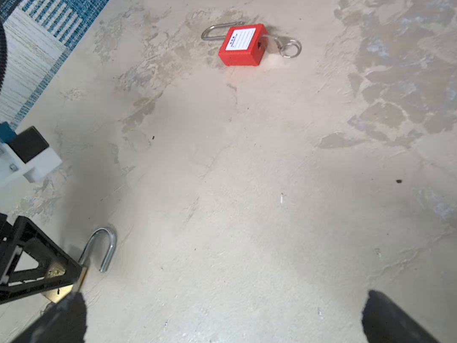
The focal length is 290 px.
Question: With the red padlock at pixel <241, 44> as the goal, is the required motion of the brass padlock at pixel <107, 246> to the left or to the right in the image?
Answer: right

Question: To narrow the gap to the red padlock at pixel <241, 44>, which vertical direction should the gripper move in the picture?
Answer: up

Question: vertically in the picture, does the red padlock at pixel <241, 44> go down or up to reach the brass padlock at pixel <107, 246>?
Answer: down

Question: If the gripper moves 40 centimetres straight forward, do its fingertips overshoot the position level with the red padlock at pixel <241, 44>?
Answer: yes

